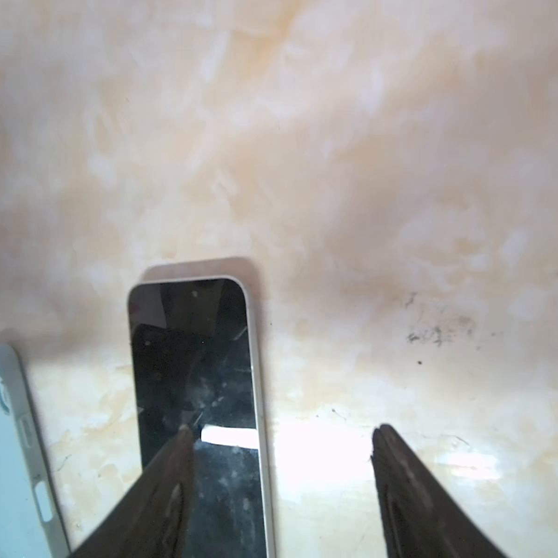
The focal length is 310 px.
> How far does the phone @ (x=194, y=340) sit to either side of the jaws? Answer in centimetres. Answer in JSON. Use signs: + is right.
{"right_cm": -4.6}
> Along the tool's pointing axis, how far past the tip is the phone @ (x=194, y=340)? Answer in centimetres. Answer in JSON.
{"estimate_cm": 6.3}
